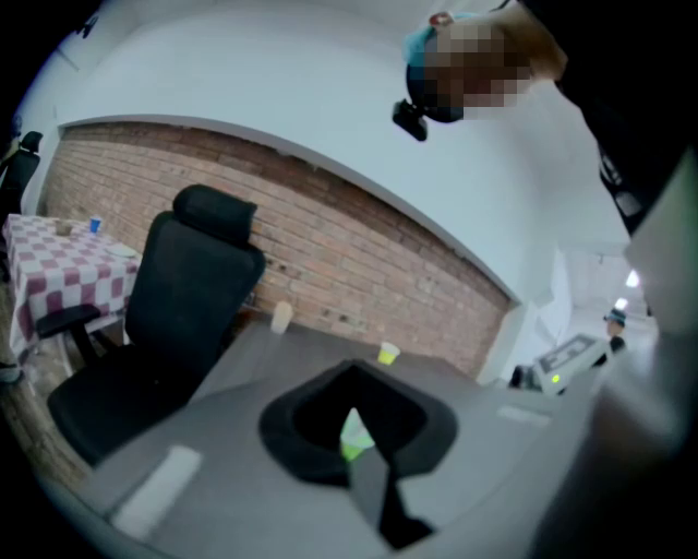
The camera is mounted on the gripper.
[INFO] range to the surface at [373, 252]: 74.8 cm
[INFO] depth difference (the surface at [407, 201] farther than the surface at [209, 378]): 39.1 cm
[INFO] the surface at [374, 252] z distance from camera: 75.0 cm
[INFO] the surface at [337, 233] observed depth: 69.4 cm
